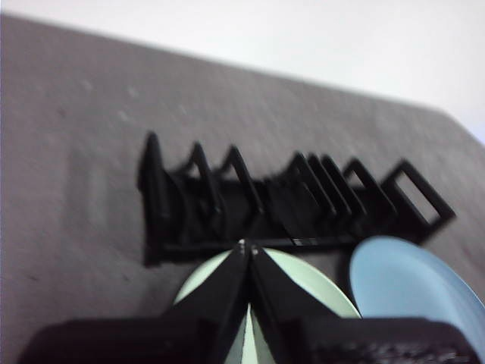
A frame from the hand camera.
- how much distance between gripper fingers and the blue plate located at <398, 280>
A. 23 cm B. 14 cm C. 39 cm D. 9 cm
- C
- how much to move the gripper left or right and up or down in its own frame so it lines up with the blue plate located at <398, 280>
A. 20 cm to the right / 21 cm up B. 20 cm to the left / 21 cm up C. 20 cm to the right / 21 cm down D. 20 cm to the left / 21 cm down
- C
